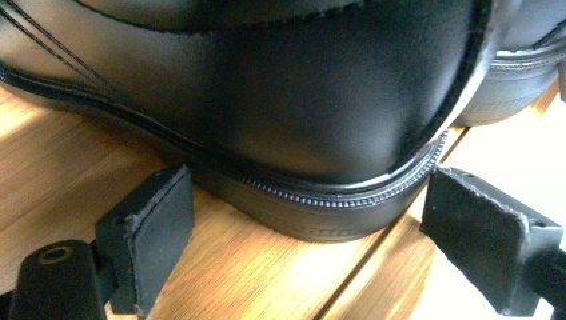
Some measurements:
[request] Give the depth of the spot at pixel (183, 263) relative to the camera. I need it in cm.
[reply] Somewhere near 12.2 cm.
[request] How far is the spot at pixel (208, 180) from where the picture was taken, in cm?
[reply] The depth is 9.8 cm.
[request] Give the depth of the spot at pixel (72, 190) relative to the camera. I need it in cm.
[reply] About 13.7 cm.
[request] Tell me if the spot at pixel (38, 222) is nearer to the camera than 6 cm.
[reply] No
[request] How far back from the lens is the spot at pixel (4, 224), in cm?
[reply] Its depth is about 13.2 cm.
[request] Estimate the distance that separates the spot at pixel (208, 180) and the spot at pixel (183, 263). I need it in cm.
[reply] Best guess: 4.7 cm.
